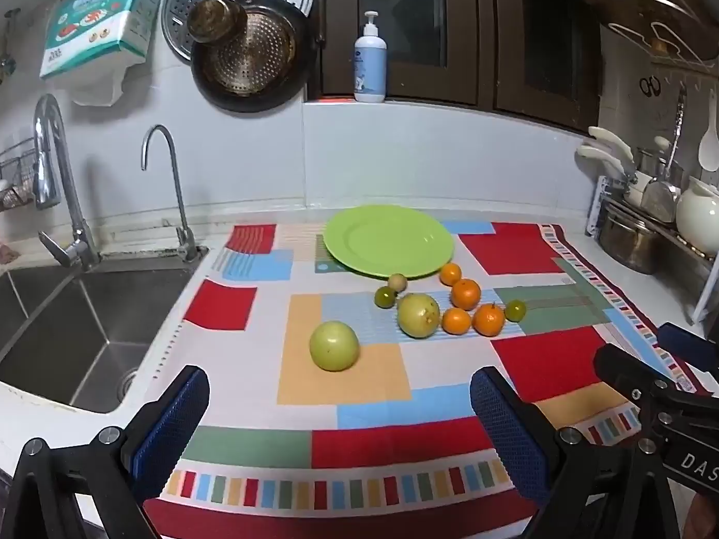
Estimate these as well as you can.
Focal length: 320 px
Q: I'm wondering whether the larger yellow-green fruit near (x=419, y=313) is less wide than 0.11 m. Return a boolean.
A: true
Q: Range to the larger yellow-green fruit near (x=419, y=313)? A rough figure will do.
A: The larger yellow-green fruit near (x=419, y=313) sits 0.34 m from the camera.
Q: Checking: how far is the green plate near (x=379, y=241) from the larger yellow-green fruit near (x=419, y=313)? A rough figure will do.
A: As the crow flies, the green plate near (x=379, y=241) to the larger yellow-green fruit near (x=419, y=313) is 0.24 m.
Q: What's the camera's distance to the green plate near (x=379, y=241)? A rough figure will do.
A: The distance from the camera to the green plate near (x=379, y=241) is 0.55 m.
